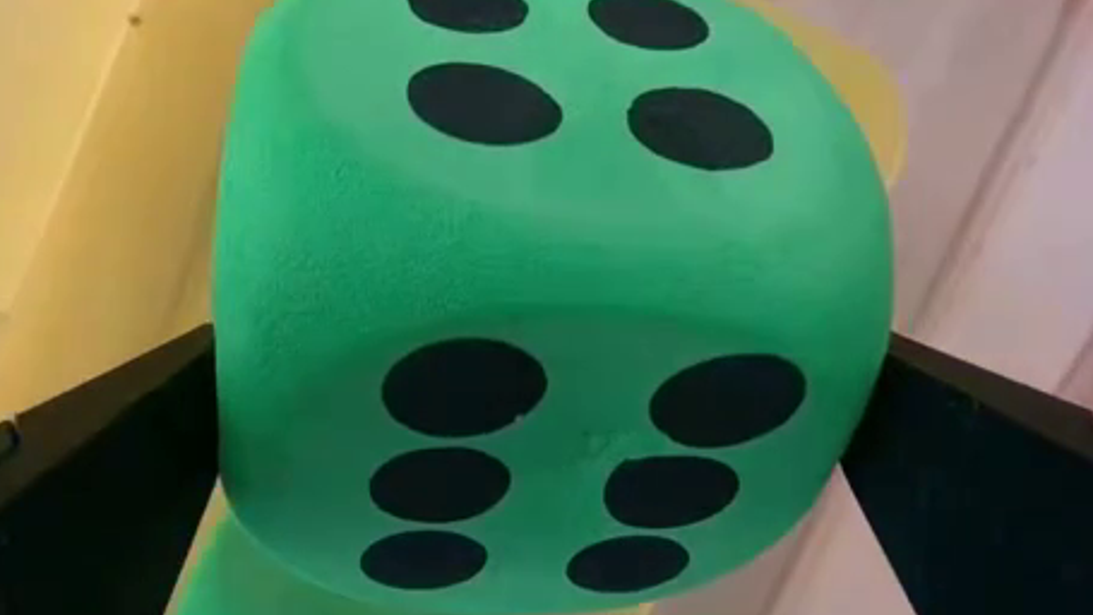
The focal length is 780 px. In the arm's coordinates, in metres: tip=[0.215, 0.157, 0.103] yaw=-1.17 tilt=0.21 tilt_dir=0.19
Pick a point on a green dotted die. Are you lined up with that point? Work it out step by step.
Green dotted die: at (546, 258)
Spot straight below the gripper: (525, 351)
Gap right in the image ≈ -0.003 m
Gap up in the image ≈ 0.020 m
Image right, in the arm's axes = (cos(yaw), sin(yaw)) = (cos(-1.17), sin(-1.17)) = (0.390, -0.921)
Image up, in the arm's axes = (-sin(yaw), cos(yaw)) = (0.921, 0.390)
Move = gap right × image right + gap up × image up = -0.003 × (0.390, -0.921) + 0.020 × (0.921, 0.390) = (0.017, 0.011) m
Target = tip + move = (0.215, 0.157) + (0.017, 0.011) = (0.232, 0.168) m
Distance to move = √(0.017² + 0.011²) = 0.02025 m
Lined up (within 0.02 m)? 0.02025 ≥ 0.02, so no
